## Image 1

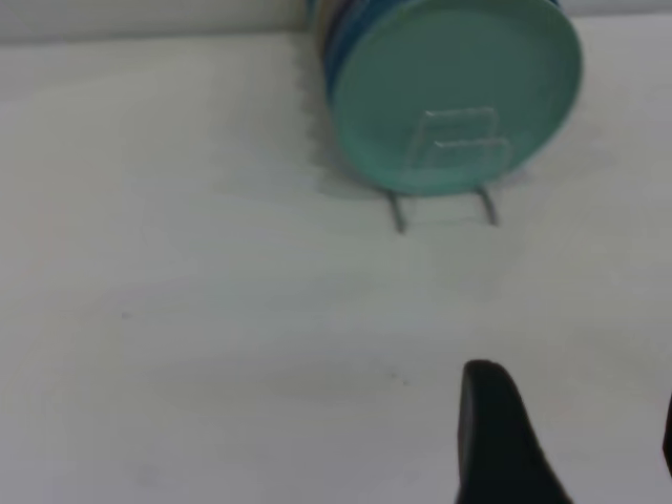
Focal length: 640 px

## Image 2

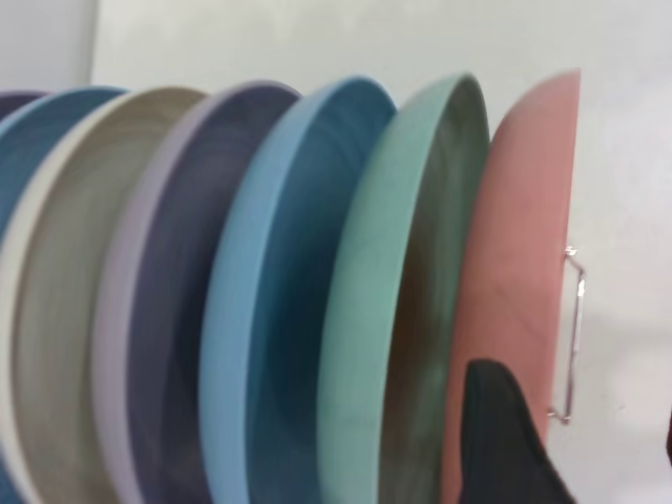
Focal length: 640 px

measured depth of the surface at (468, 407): 4.2 in
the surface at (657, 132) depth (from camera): 10.4 in
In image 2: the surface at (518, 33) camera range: 12.2 in
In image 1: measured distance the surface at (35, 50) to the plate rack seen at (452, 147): 19.3 in
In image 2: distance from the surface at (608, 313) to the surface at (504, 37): 5.5 in
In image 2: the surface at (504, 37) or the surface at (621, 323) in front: The surface at (621, 323)
